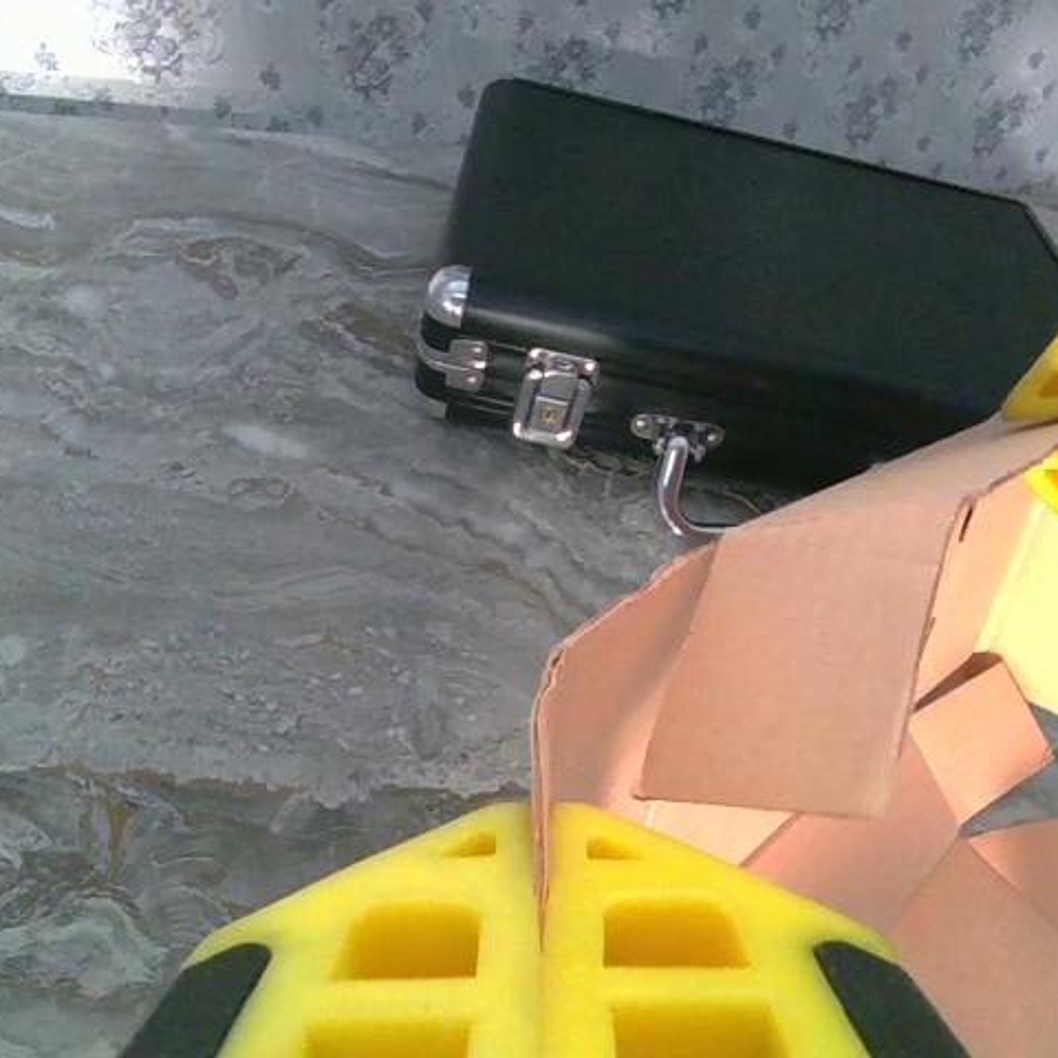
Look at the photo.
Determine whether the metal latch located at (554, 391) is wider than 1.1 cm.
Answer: Yes.
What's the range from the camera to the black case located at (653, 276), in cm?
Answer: About 33.0 cm.
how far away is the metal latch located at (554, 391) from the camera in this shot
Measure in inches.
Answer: About 12.3 in.
